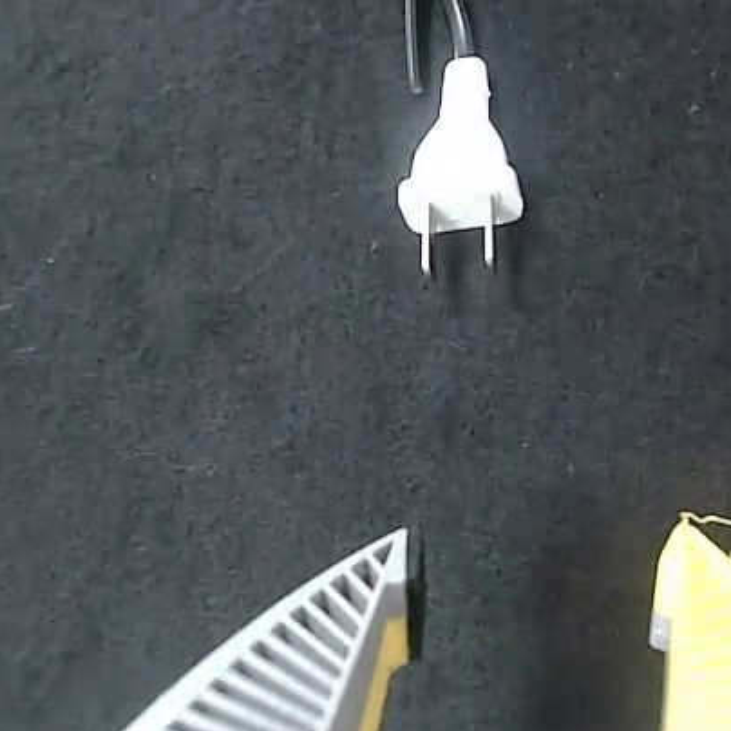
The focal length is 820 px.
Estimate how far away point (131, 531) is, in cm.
16.7
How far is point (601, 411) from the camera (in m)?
0.156
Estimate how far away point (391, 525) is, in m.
0.158
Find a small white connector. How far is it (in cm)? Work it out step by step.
Position in the image: (460, 185)
Edges: (400, 183), (506, 153)
Span in the image = √((506 − 400)² + (183 − 153)²) = 110 px
Physical span ≈ 2.2 cm
Distance = focal length × physical span / span in the image = 820 × 2.2 / 110 = 16.4 cm
